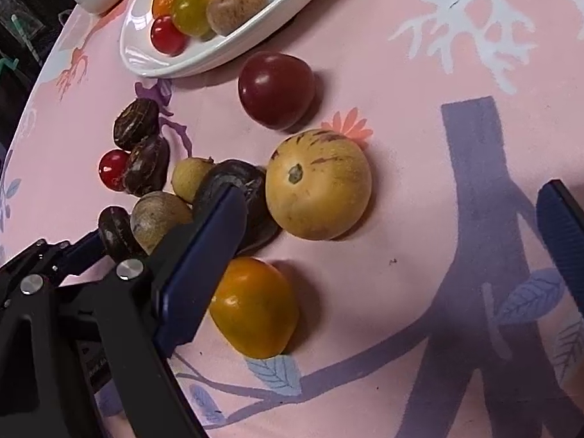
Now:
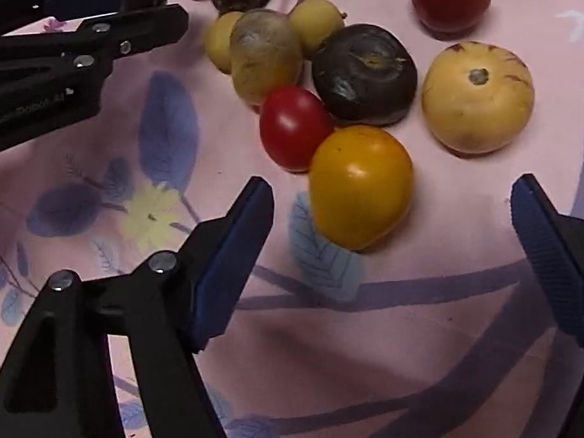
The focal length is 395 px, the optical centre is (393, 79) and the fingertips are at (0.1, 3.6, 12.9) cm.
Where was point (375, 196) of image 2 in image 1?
[245, 319]
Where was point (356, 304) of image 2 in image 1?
[304, 396]
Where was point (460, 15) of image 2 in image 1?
[292, 105]
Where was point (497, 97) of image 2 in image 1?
[313, 186]
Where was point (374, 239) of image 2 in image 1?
[285, 342]
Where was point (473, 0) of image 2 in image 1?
[294, 87]
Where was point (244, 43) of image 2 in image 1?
[138, 233]
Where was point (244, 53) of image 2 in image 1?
[143, 239]
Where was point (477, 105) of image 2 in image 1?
[298, 203]
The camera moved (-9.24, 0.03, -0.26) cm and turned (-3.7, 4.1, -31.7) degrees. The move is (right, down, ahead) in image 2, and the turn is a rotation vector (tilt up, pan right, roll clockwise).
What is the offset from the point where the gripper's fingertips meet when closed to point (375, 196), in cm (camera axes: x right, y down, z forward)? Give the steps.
Same point in image 1: (245, 319)
Lens distortion: too large to triangulate
Depth ≈ 12.0 cm
Right of the camera ≈ -0.6 cm
Down from the camera ≈ 3.7 cm
Offset = (right, down, depth) - fingertips = (-0.6, 3.7, 12.0) - (0.1, 3.6, 12.9) = (-0.7, 0.1, -0.9) cm
Would closing now pinch that exact spot? yes
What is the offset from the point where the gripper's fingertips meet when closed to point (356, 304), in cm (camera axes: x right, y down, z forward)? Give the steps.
Same point in image 1: (304, 396)
Lens distortion: too large to triangulate
Depth ≈ 12.5 cm
Right of the camera ≈ -1.3 cm
Down from the camera ≈ 8.1 cm
Offset = (right, down, depth) - fingertips = (-1.3, 8.1, 12.5) - (0.1, 3.6, 12.9) = (-1.4, 4.5, -0.4) cm
Would closing now pinch that exact spot? no
